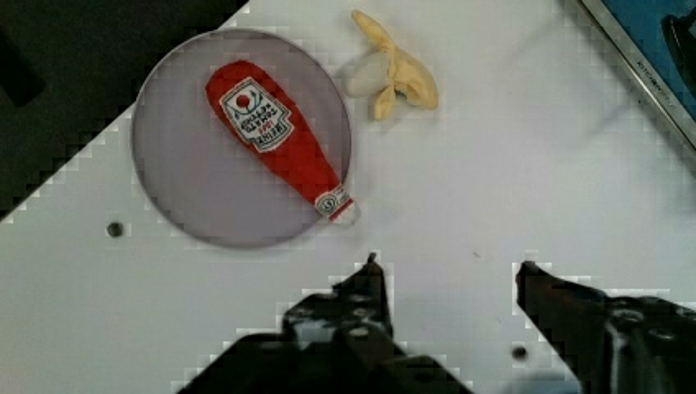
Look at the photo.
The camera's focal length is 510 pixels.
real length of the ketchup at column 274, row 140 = 22 cm
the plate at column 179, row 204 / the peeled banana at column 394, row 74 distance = 28 cm
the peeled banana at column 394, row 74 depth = 55 cm
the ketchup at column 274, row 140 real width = 6 cm
